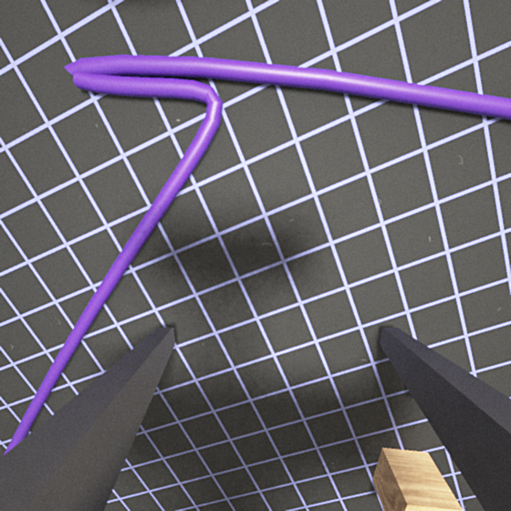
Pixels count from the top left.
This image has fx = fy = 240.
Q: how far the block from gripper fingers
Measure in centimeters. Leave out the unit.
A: 11.1
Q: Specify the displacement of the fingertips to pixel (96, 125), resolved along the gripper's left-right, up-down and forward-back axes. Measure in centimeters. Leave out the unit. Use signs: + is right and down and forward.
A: -8.1, -10.0, +0.7
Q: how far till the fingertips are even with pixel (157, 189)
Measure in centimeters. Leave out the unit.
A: 0.6
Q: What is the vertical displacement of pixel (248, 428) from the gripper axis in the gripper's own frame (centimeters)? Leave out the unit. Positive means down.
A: +6.9
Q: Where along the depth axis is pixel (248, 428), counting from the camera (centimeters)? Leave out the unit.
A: 15.0
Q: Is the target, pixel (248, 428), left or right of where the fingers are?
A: left
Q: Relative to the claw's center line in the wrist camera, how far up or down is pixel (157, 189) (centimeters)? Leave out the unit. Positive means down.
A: -7.3
